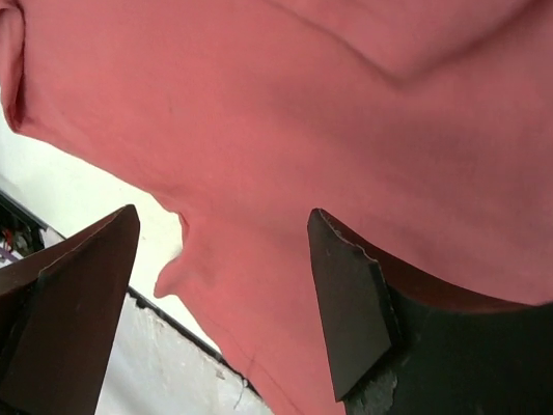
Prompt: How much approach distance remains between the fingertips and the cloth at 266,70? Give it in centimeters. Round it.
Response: That'd be 8 centimeters.

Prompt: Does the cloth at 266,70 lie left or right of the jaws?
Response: I'm going with right.

